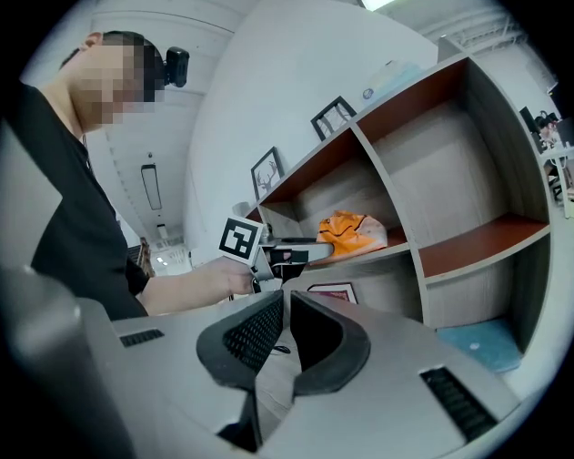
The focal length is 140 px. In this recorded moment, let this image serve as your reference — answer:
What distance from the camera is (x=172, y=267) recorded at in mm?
3664

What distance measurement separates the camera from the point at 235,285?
0.22m

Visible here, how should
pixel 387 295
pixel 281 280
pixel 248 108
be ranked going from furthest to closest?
1. pixel 248 108
2. pixel 387 295
3. pixel 281 280

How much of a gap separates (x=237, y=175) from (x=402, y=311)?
89.1 cm

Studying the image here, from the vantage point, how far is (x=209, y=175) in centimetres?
102.6

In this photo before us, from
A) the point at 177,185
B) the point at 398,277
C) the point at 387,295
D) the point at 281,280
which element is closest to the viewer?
the point at 281,280

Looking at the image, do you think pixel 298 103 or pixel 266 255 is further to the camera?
pixel 298 103

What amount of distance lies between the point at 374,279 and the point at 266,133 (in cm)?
63.8

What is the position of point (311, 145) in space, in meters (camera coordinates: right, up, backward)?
(0.074, 0.255, -0.373)

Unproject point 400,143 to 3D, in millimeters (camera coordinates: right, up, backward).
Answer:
(248, 187, -217)

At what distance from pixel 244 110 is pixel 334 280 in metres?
0.88

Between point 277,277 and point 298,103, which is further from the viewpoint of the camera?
point 298,103

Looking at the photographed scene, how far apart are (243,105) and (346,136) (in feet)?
2.25

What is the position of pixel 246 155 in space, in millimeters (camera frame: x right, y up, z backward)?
(-202, 364, -611)

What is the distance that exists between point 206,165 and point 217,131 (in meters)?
0.37

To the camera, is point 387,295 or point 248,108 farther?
point 248,108

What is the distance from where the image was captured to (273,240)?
0.24 m

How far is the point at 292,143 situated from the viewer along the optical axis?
1.368ft

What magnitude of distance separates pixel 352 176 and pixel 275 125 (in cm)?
36.3

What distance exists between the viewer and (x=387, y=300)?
31.1 centimetres

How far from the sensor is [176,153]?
1487mm

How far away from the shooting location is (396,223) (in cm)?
27.0

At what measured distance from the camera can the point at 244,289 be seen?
220 mm
